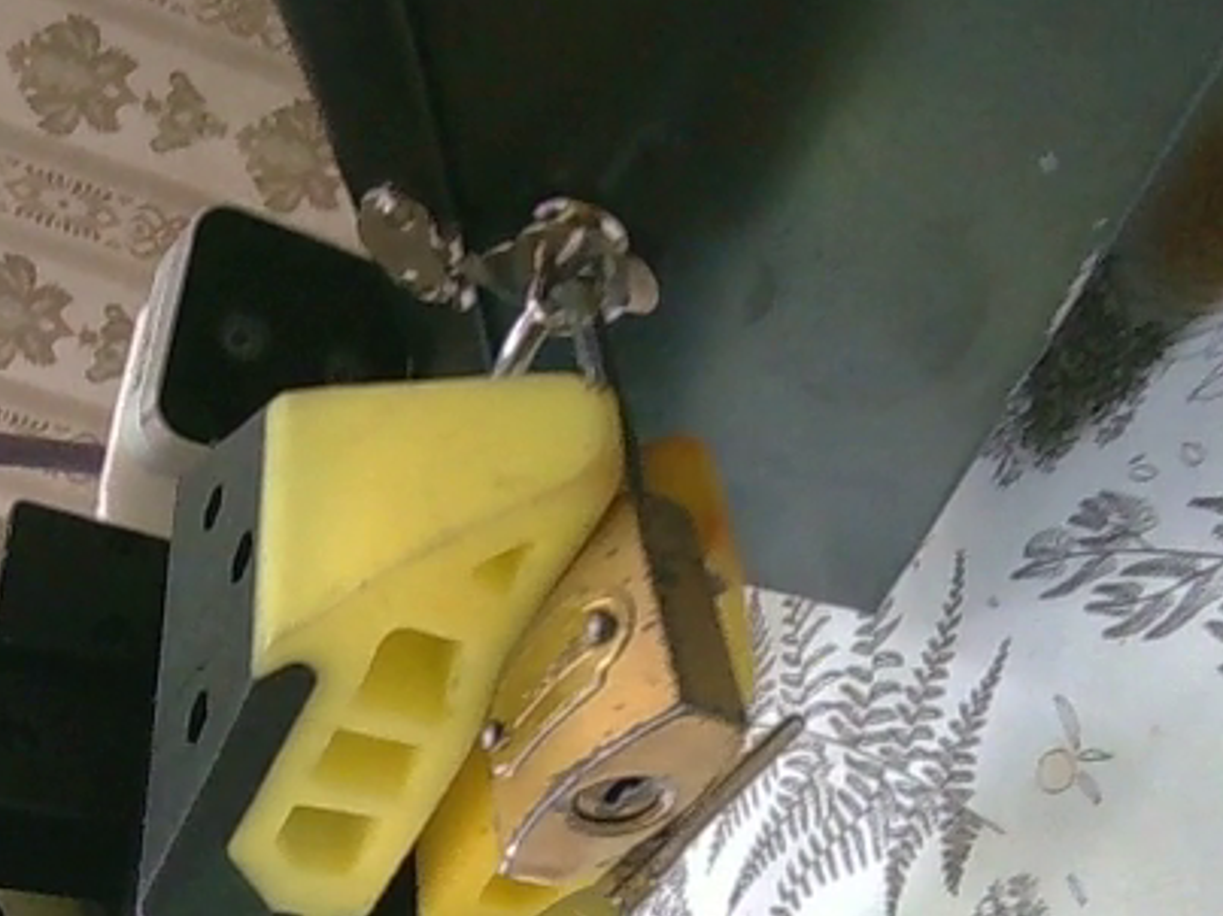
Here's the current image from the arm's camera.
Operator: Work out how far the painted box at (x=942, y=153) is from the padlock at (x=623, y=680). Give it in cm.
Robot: approximately 6.5 centimetres
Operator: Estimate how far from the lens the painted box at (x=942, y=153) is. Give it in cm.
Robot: approximately 11.8 centimetres
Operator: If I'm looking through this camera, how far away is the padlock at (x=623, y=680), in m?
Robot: approximately 0.100 metres
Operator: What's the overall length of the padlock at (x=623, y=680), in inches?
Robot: approximately 1.4 inches
